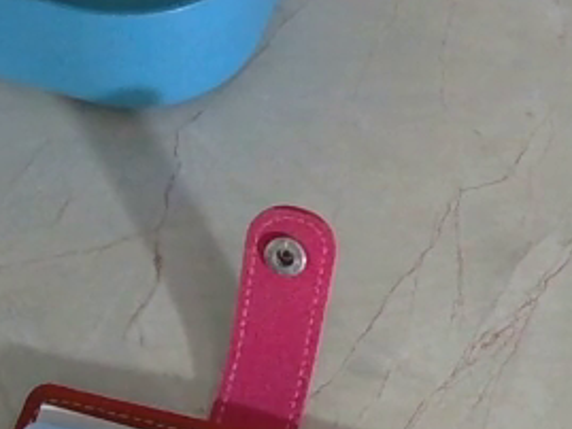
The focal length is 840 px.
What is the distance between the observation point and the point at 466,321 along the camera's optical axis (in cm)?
22.3

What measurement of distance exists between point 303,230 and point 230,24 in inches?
2.98

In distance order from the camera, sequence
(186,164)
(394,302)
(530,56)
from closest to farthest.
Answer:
(394,302) < (186,164) < (530,56)

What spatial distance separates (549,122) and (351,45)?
7.1 cm

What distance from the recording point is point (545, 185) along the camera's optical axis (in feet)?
0.816

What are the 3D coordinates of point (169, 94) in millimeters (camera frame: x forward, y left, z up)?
(249, 33, 35)

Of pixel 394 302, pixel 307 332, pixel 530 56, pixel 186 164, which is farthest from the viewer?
pixel 530 56

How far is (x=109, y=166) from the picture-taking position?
0.825 ft

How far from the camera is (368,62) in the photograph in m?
0.276

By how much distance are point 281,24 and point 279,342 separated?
0.124 meters

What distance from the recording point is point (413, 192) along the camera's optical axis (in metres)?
0.247

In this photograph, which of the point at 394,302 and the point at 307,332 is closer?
the point at 307,332

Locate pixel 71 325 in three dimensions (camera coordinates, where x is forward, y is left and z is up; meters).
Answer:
(0.223, 0.054, -0.029)

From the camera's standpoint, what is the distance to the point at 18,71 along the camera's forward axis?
24.9 cm

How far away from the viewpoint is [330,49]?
27.9 centimetres

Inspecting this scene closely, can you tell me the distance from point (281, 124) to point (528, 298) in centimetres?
9.2

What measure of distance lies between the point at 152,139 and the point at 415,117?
81mm

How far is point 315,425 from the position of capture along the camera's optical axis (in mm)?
207

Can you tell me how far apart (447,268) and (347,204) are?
3.5 centimetres

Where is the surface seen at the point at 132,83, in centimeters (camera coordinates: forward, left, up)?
(24.2, 4.2, 3.6)

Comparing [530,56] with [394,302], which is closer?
[394,302]

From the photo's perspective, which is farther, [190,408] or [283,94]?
[283,94]

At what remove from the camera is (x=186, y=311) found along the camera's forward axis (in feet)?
0.740
